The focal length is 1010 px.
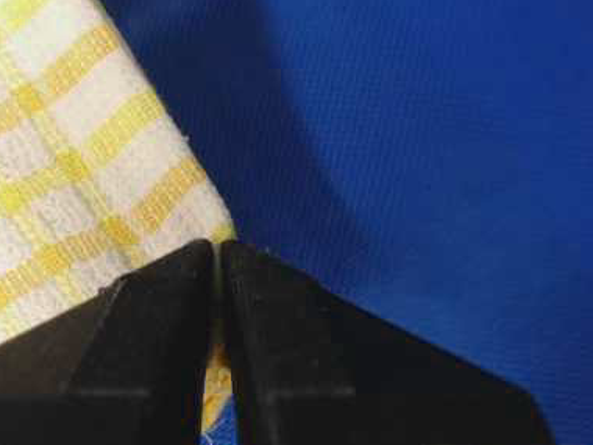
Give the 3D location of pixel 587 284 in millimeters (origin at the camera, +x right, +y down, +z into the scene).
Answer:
(56, 12, 199)

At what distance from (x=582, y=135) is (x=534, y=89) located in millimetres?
13

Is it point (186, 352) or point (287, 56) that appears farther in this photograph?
point (287, 56)

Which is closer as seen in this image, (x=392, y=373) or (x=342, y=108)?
(x=392, y=373)

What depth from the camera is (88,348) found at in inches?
3.96

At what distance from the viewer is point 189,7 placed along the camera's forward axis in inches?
8.44

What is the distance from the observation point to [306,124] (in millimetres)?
208

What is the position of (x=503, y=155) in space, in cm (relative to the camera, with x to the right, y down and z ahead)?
(4.1, -1.3, 20.5)

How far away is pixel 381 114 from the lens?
0.682 feet

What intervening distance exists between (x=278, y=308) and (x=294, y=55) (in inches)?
4.16

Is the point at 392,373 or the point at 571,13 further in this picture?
the point at 571,13

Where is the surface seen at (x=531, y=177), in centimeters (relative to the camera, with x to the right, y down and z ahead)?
(4.6, -0.9, 20.4)

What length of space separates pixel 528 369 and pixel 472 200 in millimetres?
34

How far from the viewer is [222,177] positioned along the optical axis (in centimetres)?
20.7

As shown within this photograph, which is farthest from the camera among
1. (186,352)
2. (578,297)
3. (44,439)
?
(578,297)

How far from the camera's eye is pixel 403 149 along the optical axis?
20.6 centimetres

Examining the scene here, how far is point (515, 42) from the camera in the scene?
20.9 centimetres

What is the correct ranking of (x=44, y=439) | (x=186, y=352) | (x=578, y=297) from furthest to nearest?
(x=578, y=297) > (x=186, y=352) > (x=44, y=439)

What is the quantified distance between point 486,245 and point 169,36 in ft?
0.257

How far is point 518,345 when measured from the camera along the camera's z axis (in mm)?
198

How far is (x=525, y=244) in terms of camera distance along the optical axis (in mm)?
202

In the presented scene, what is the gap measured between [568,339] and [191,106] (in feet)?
0.289

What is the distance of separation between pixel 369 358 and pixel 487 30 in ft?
0.417
